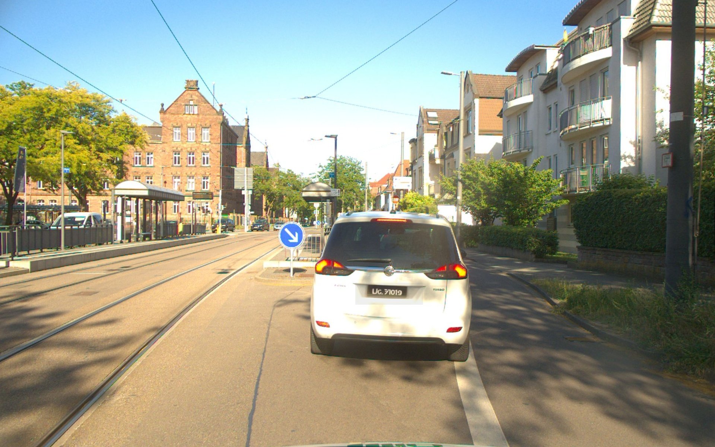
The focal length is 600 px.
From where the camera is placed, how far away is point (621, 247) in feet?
54.9

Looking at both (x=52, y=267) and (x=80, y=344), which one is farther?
(x=52, y=267)

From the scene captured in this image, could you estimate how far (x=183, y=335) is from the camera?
26.6 feet

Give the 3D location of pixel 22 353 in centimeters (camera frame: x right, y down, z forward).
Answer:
(-399, 149, 704)

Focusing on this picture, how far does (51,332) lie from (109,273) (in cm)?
952

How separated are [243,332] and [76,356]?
2159 millimetres

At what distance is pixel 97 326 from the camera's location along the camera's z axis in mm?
8786

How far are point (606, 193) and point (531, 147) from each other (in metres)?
18.5

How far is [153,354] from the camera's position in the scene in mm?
6917

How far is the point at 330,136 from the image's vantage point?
25323 mm

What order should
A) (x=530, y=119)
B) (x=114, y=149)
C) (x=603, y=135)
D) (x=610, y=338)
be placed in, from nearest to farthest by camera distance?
(x=610, y=338) → (x=603, y=135) → (x=530, y=119) → (x=114, y=149)

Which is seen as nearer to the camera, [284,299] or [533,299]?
[284,299]

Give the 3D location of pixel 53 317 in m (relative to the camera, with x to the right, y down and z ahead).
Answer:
(-4.92, 1.47, 9.56)

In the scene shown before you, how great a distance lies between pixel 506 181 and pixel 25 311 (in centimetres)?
2268

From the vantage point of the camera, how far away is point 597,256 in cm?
1814

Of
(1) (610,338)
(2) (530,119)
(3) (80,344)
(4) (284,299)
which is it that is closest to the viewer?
(3) (80,344)

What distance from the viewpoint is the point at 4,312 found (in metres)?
10.0

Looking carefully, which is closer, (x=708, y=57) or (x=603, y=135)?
(x=708, y=57)

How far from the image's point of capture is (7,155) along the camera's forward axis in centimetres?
5097

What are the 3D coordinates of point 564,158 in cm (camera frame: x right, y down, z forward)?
(1030, -299, 3082)

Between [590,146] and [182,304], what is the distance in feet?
73.4

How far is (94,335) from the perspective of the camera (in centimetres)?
813

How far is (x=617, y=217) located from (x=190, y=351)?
13231 mm
